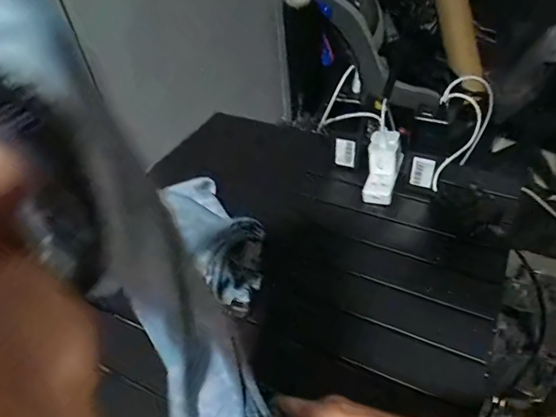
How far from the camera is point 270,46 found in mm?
1225

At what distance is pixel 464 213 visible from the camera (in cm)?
62.6

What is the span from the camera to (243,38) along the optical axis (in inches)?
47.97

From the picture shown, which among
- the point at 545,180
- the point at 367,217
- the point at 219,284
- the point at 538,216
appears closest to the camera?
the point at 219,284

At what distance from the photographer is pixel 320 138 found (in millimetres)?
707

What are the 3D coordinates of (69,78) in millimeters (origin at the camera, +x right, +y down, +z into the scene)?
(-367, -230, 772)

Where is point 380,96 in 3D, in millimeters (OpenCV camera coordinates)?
(310, -337, 1259)

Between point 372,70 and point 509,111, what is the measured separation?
0.422 m

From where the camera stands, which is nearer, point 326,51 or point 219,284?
point 219,284

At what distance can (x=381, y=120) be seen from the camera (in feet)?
2.064

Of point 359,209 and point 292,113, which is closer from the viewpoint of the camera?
point 359,209

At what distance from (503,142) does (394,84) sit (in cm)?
46.8

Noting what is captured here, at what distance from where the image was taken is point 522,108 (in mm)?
1184

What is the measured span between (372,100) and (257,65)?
36.6 cm

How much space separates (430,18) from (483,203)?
2.428ft

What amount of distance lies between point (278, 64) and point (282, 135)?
58.4 centimetres

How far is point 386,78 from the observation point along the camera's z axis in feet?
3.904

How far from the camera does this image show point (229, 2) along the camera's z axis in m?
1.118

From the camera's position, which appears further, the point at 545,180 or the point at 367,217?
the point at 545,180

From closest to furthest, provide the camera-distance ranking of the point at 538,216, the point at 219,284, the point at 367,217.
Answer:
1. the point at 219,284
2. the point at 367,217
3. the point at 538,216

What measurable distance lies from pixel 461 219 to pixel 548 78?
66.9 cm

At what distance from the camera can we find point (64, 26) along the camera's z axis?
72.7 centimetres

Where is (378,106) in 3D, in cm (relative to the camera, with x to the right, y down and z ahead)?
(31.4, -31.8, 130.3)
